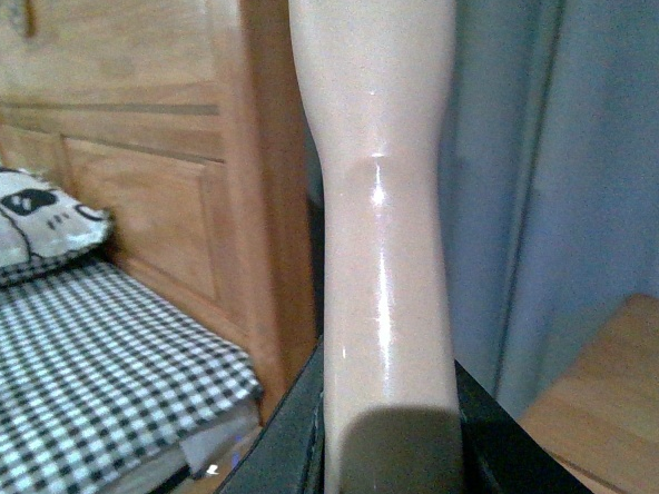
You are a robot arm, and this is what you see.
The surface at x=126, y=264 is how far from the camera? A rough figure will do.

80 centimeters

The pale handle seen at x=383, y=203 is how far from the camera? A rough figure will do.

8 centimeters

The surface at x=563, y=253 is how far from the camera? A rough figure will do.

72 centimeters

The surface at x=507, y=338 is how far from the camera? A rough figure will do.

87 centimeters

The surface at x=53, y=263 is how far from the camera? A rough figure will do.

81 centimeters

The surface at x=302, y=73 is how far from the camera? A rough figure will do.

10 centimeters

